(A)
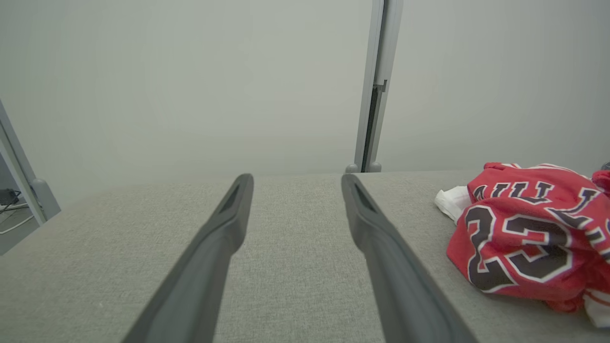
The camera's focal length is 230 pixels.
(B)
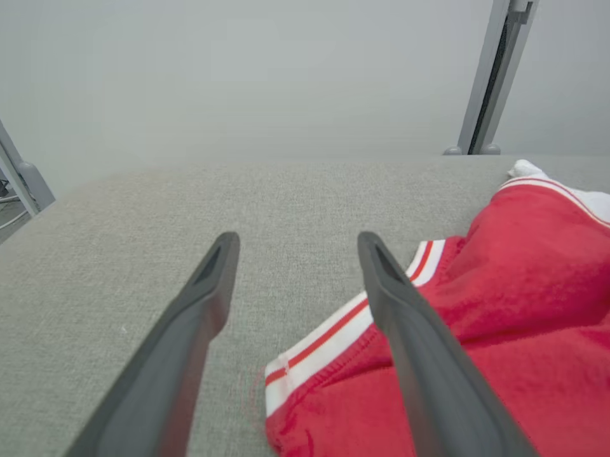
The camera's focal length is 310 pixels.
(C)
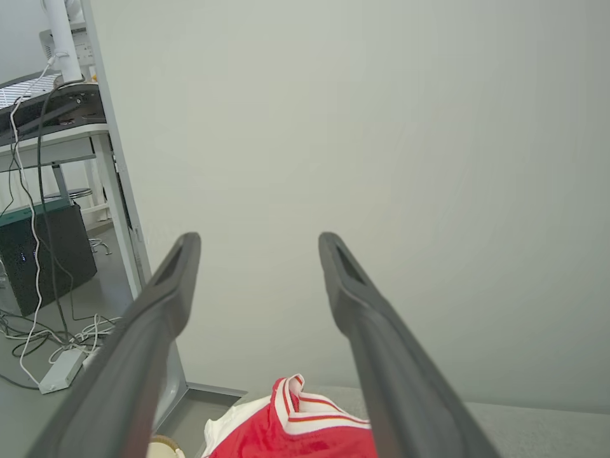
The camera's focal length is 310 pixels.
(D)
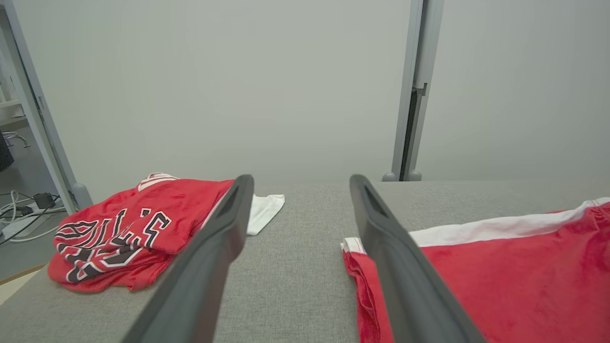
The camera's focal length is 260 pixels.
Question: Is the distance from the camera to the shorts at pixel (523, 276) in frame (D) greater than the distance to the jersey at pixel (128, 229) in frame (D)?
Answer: no

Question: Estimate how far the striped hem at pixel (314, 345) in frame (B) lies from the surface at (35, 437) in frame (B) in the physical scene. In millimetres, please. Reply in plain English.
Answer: Around 144 mm.

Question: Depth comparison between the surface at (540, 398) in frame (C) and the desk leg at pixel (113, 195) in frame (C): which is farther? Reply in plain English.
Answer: The desk leg at pixel (113, 195) in frame (C) is further away.

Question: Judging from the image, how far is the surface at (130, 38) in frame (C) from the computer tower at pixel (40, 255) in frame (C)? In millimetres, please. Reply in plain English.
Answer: Straight line: 1553 mm.

